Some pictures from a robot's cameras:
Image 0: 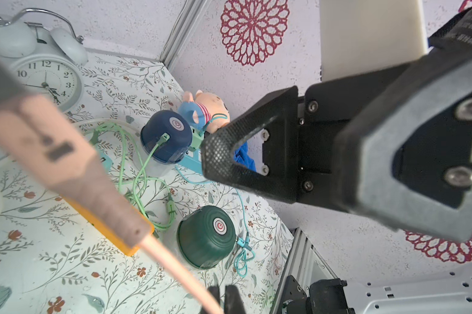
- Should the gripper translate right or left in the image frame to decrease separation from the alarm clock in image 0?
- left
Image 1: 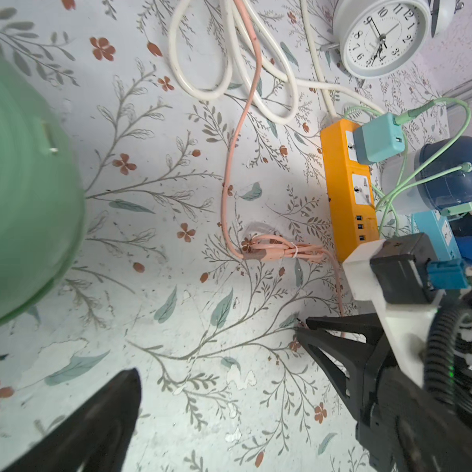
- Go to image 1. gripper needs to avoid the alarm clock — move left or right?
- left
